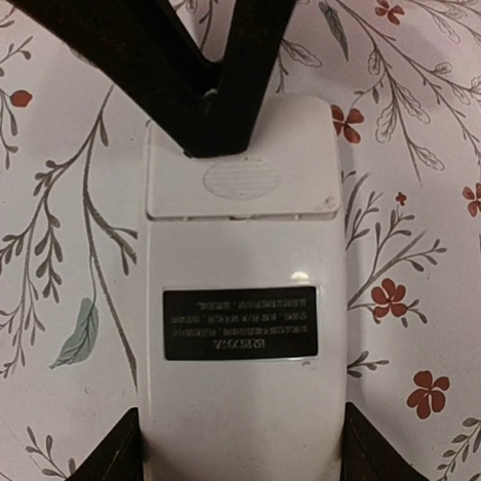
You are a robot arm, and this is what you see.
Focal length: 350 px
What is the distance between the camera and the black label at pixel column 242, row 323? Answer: roughly 8 centimeters
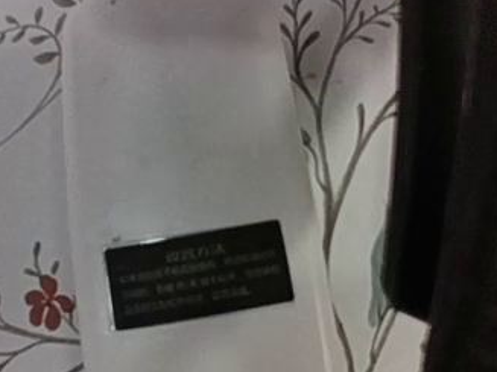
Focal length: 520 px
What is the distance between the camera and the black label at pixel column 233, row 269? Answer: roughly 10 centimeters
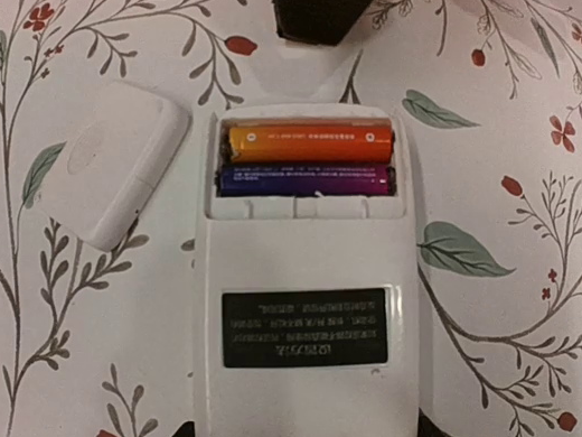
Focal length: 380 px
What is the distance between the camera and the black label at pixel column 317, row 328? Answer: roughly 8 centimeters
